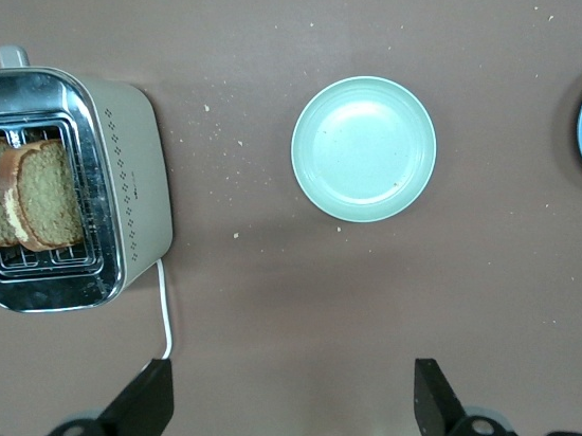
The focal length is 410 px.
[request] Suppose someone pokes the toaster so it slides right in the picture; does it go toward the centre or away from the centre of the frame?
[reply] toward the centre
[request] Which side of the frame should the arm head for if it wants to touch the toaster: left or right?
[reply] left
